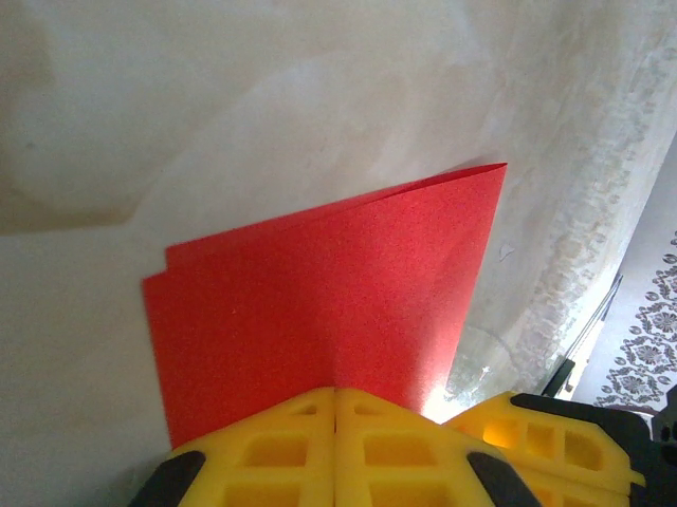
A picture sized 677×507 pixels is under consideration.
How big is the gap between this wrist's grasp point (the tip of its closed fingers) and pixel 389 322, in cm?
2.3

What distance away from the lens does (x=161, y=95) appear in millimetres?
44

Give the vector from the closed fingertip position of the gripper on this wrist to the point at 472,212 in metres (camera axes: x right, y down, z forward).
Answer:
(0.037, -0.046, 0.017)

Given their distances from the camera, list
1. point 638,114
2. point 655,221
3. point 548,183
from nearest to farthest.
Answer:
1. point 548,183
2. point 638,114
3. point 655,221

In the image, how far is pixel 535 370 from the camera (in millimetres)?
312

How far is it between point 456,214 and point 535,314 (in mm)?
163

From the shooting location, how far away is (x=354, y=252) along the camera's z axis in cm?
7.9

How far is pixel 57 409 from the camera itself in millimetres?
48

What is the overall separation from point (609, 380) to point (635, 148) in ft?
1.67

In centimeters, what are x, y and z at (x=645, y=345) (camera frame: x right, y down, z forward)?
(45.8, 13.0, 59.9)

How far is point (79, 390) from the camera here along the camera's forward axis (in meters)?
0.05

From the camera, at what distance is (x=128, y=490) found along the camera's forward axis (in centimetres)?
6.1

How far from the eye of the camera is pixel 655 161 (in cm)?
39.2

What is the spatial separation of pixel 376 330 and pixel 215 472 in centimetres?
4.8

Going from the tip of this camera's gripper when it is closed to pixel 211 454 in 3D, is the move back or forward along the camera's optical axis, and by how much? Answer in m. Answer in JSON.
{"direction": "back", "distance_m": 0.030}

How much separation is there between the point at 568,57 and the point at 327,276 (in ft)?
0.37

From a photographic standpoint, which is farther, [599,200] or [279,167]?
[599,200]

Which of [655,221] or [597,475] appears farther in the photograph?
[655,221]

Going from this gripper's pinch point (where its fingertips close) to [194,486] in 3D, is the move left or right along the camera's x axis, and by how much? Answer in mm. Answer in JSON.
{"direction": "left", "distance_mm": 19}

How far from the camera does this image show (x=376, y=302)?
91 mm

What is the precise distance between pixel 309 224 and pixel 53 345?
0.125 feet

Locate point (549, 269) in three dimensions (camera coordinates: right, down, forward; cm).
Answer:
(11.5, 0.7, 21.9)

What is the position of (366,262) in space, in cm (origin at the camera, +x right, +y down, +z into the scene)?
(0.7, 0.1, 8.3)

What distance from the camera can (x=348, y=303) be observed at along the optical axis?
0.273 feet

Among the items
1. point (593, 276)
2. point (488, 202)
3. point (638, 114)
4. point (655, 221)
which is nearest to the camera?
point (488, 202)

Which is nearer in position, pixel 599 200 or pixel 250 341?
pixel 250 341

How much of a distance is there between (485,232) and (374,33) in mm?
75
